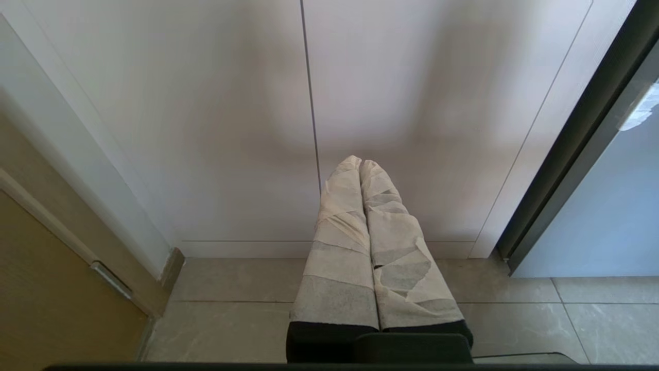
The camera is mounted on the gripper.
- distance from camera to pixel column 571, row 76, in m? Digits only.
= 0.61
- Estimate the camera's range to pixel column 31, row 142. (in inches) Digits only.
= 22
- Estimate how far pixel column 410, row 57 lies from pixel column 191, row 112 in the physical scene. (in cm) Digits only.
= 43
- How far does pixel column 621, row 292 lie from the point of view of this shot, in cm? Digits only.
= 99
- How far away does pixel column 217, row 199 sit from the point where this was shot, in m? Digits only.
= 0.86
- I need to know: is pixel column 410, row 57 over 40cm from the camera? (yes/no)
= Yes
